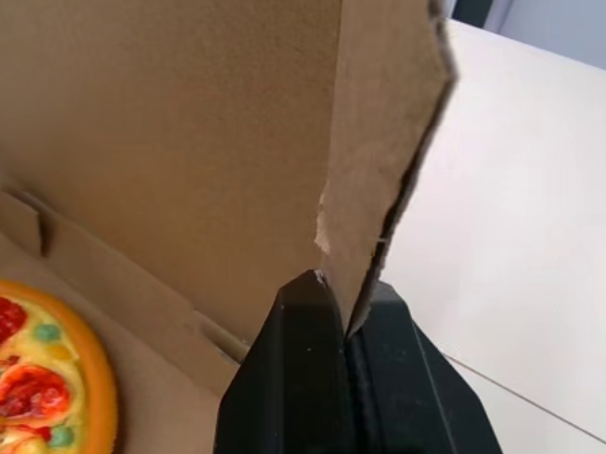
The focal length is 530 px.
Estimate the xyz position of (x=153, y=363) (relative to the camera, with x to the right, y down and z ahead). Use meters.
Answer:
(-0.068, 0.063, 0.240)

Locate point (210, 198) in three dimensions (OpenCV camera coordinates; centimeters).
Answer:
(-2.5, -0.8, 14.6)

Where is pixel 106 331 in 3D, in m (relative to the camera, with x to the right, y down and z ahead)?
(-0.094, 0.050, 0.251)

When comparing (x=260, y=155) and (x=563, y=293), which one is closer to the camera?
(x=260, y=155)

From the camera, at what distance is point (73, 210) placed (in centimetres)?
22.7

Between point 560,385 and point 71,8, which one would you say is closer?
point 71,8

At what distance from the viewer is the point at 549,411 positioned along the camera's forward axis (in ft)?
0.854

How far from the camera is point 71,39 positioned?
145mm

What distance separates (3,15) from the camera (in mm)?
160

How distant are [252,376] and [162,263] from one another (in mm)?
143

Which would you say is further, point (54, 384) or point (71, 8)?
point (54, 384)

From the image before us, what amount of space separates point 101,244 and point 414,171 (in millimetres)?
198

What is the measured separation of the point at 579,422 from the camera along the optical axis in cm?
25.8

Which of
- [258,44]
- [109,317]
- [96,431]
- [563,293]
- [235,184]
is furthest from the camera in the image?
[563,293]

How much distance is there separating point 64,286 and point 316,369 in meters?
0.236

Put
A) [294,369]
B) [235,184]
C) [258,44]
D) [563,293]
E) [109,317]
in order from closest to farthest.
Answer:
[294,369] → [258,44] → [235,184] → [109,317] → [563,293]

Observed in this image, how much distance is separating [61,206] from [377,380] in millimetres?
206

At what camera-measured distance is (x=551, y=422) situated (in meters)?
0.256

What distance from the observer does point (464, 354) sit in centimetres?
27.7

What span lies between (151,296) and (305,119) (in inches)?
5.64

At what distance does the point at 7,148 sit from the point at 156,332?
103 mm

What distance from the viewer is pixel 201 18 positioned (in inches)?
4.25

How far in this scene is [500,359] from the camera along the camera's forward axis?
277 mm
